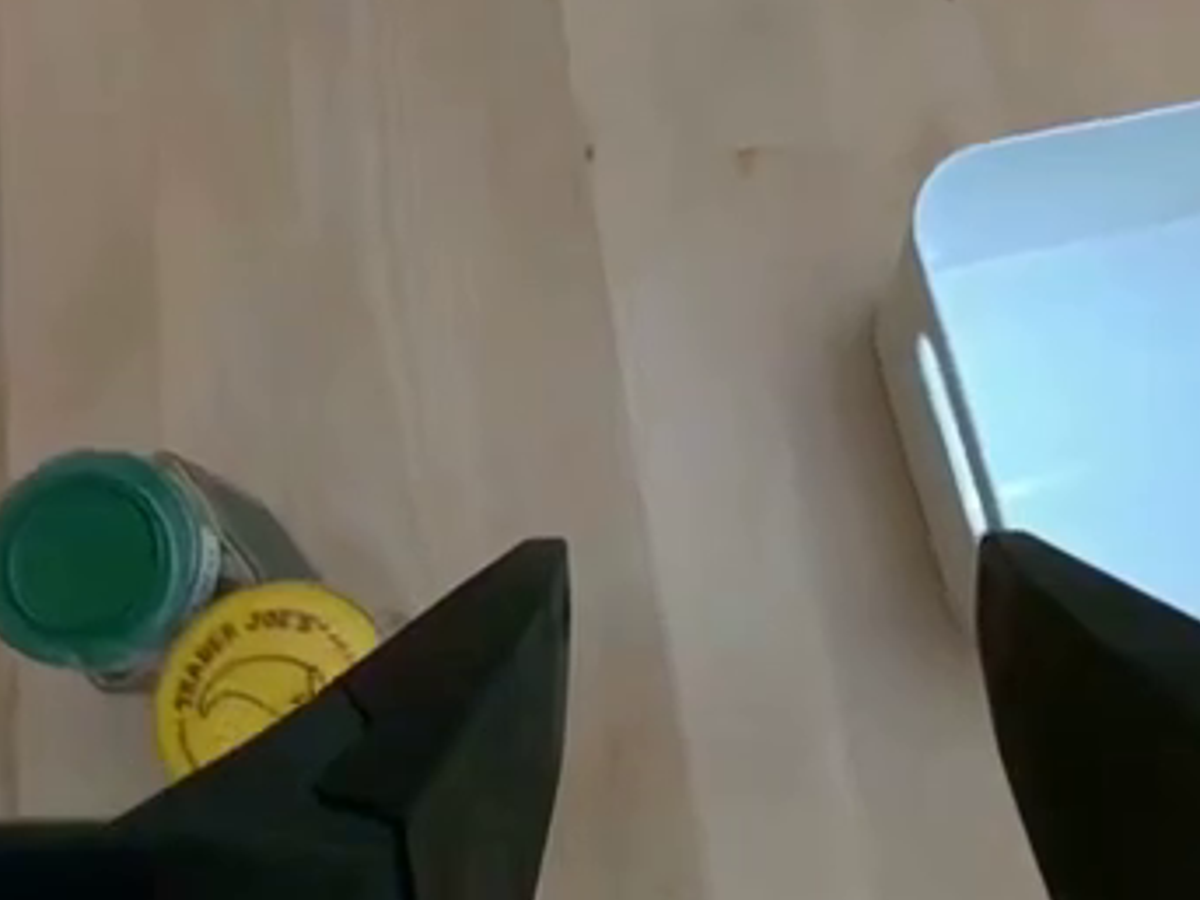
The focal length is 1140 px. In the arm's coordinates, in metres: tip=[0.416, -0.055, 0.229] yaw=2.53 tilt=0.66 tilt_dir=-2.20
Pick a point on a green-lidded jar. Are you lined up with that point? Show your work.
Green-lidded jar: at (131, 537)
Spot straight below the gripper: (683, 691)
Gap right in the image ≈ -0.117 m
Gap up in the image ≈ 0.024 m
Image right, in the arm's axes = (cos(yaw), sin(yaw)) = (cos(2.53), sin(2.53)) = (-0.819, 0.574)
Image up, in the arm's axes = (-sin(yaw), cos(yaw)) = (-0.574, -0.819)
Move = gap right × image right + gap up × image up = -0.117 × (-0.819, 0.574) + 0.024 × (-0.574, -0.819) = (0.082, -0.087) m
Target = tip + move = (0.416, -0.055) + (0.082, -0.087) = (0.498, -0.142) m
Length of the move = √(0.082² + (-0.087)²) = 0.120 m
Lined up (within 0.02 m)? 0.120 ≥ 0.02, so no
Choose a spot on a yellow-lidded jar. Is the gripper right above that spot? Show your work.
Yellow-lidded jar: at (278, 639)
Spot straight below the gripper: (683, 691)
Gap right in the image ≈ -0.085 m
Gap up in the image ≈ 0.005 m
Image right, in the arm's axes = (cos(yaw), sin(yaw)) = (cos(2.53), sin(2.53)) = (-0.819, 0.574)
Image up, in the arm's axes = (-sin(yaw), cos(yaw)) = (-0.574, -0.819)
Move = gap right × image right + gap up × image up = -0.085 × (-0.819, 0.574) + 0.005 × (-0.574, -0.819) = (0.067, -0.053) m
Target = tip + move = (0.416, -0.055) + (0.067, -0.053) = (0.483, -0.108) m
Length of the move = √(0.067² + (-0.053)²) = 0.085 m
Lined up (within 0.02 m)? 0.085 ≥ 0.02, so no
